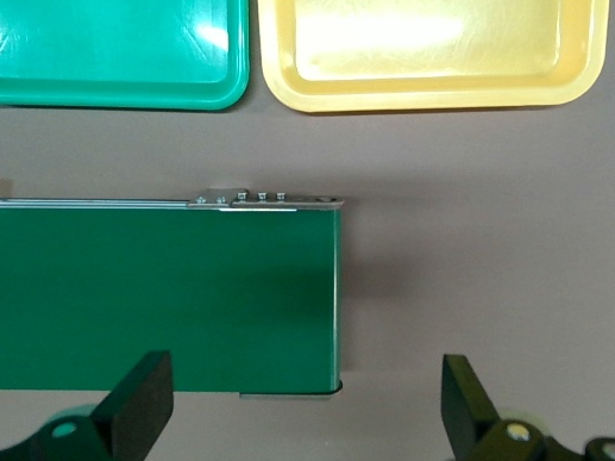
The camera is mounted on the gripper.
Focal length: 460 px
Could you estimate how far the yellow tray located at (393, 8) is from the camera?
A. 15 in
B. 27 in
A. 15 in
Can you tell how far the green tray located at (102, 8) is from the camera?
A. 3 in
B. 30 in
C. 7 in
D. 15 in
D. 15 in
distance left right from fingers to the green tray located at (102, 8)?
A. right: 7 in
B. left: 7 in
B. left: 7 in
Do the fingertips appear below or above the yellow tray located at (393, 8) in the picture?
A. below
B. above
A. below
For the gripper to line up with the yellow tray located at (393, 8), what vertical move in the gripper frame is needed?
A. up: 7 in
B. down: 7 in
A. up: 7 in
